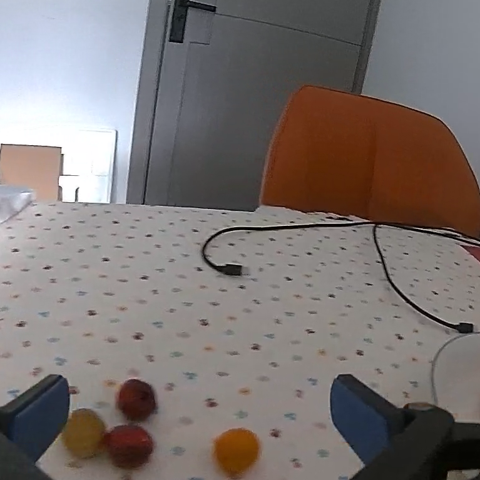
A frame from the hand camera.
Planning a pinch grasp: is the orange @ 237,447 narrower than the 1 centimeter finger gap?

no

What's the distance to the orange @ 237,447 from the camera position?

24.0 centimeters

